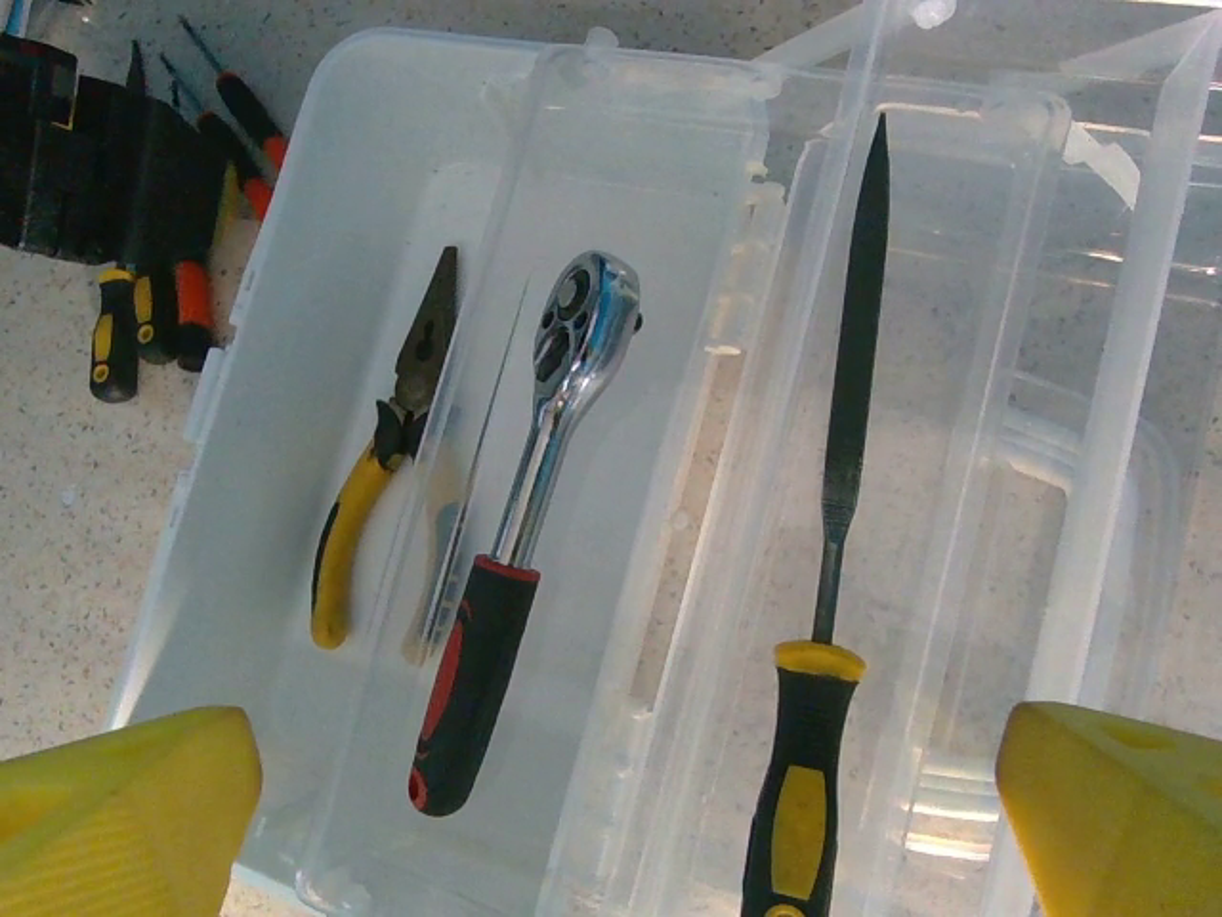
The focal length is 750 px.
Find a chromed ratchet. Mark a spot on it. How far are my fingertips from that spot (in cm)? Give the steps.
Where the fingertips would meet: at (624, 743), depth: about 9.3 cm
Chromed ratchet: at (556, 423), depth: about 19.3 cm
Forward = object depth - fingertip depth = 19.3 - 9.3 = 10.0 cm
Right of the fingertips: about -1.6 cm
Down from the fingertips: about -4.6 cm
Distance = sqrt(forward^2 + right^2 + down^2) = sqrt(10.0^2 + (-1.6)^2 + (-4.6)^2) = 11.1 cm
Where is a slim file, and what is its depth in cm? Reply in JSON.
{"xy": [854, 344], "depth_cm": 15.4}
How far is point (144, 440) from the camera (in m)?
0.33
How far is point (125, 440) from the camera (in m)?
0.33
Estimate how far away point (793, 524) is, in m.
0.26
